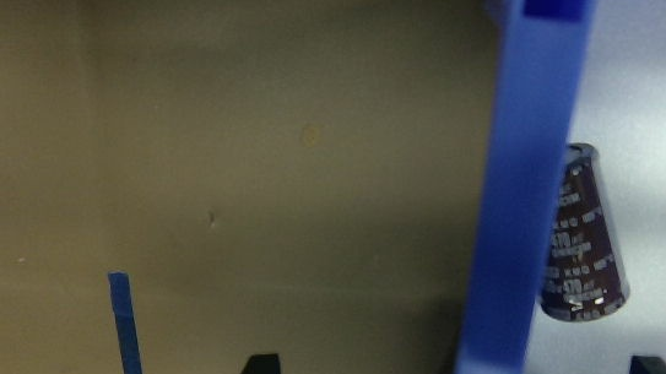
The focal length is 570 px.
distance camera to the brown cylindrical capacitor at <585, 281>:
17.7 cm.
